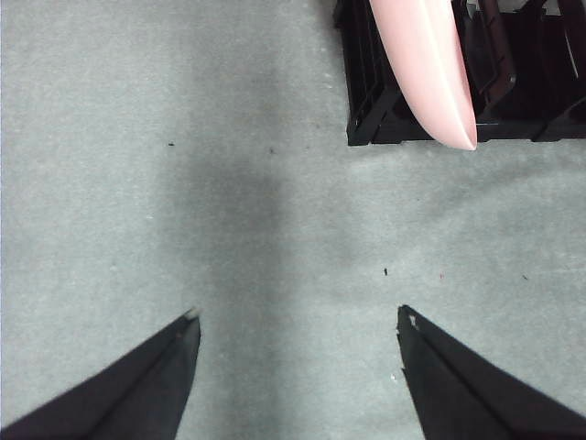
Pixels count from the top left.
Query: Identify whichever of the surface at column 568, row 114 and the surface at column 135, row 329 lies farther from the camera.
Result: The surface at column 568, row 114.
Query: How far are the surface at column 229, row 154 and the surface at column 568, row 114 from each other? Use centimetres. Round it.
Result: Approximately 27 cm.
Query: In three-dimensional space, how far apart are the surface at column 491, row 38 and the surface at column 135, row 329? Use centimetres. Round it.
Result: Approximately 31 cm.
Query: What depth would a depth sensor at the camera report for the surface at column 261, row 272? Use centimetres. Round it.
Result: Approximately 29 cm.
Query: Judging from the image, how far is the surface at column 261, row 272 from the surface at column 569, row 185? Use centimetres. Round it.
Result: Approximately 27 cm.
